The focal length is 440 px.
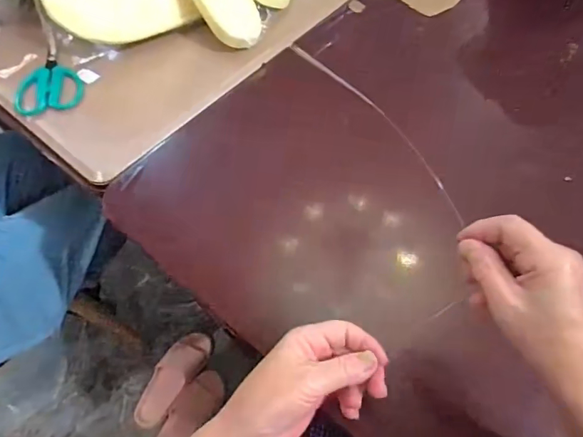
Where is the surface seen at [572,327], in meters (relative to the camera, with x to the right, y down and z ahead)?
(0.170, 0.066, 0.246)

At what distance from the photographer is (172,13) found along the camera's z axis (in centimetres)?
70.5

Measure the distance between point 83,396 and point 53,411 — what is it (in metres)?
0.07

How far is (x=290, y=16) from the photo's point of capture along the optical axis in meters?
0.72

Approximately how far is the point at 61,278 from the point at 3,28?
427mm

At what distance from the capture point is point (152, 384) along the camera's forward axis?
1216mm

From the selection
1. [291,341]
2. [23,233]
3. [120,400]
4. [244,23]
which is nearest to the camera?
[291,341]

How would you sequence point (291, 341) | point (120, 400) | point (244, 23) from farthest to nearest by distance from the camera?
point (120, 400)
point (244, 23)
point (291, 341)

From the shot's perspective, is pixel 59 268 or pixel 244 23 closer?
pixel 244 23

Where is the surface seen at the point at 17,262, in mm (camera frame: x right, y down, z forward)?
(-457, 73, 862)

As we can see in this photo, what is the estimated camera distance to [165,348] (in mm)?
1306

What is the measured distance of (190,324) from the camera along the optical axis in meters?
1.31

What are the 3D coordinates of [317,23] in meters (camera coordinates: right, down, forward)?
(0.048, -0.326, 0.728)

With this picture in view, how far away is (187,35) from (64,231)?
1.381 feet

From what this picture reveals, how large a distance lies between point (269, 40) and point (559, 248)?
1.888 ft

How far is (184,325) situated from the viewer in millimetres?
1312

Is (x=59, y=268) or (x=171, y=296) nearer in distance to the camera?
(x=59, y=268)

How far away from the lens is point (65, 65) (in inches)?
27.28

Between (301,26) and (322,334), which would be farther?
(301,26)

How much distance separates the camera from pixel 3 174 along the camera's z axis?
3.243ft

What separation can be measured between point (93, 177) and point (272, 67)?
1.435 ft

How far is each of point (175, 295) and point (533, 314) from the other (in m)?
1.18

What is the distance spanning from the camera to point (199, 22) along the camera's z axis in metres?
0.72
